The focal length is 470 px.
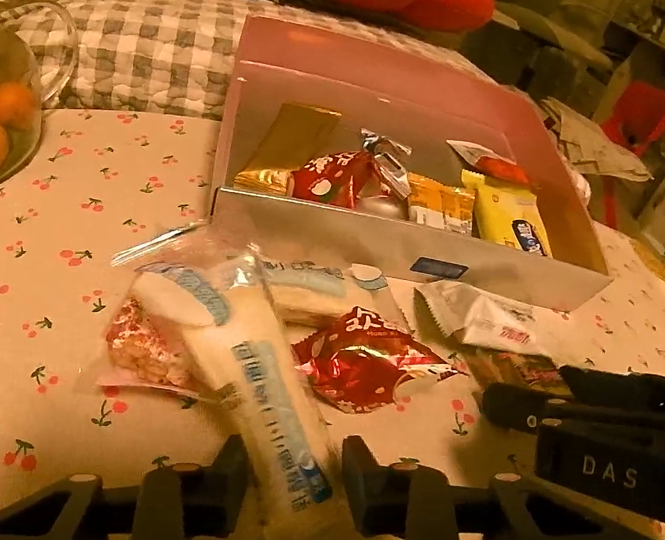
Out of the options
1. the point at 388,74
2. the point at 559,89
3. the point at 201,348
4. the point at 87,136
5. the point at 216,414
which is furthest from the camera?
the point at 559,89

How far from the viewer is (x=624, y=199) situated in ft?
5.517

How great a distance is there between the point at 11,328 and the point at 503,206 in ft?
0.970

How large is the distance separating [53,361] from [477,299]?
20.1 centimetres

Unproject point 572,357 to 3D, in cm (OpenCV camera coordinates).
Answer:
(15.1, 5.0, 26.4)

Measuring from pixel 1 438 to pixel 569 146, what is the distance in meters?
1.353

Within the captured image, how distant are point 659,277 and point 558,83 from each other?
6.193 feet

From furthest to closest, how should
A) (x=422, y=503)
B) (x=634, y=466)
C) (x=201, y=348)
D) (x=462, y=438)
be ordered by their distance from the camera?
(x=462, y=438) > (x=201, y=348) > (x=634, y=466) > (x=422, y=503)

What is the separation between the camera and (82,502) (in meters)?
0.072

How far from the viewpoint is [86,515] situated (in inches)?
2.71

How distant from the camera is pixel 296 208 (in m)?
0.219

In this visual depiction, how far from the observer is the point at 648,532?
180mm

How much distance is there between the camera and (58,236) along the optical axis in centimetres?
22.2

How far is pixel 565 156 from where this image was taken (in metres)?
1.189

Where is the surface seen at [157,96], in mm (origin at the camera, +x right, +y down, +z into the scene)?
(-134, -141, 338)

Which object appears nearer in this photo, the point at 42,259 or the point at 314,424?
the point at 314,424

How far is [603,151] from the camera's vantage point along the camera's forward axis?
112.5 cm

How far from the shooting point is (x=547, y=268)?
26.3 centimetres

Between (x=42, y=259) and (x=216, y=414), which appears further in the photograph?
(x=42, y=259)

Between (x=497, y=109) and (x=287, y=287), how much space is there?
0.308m

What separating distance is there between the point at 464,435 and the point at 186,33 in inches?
13.77

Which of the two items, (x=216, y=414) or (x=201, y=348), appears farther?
(x=216, y=414)

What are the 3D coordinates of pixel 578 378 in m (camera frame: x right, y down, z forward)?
(0.123, 0.049, 0.208)
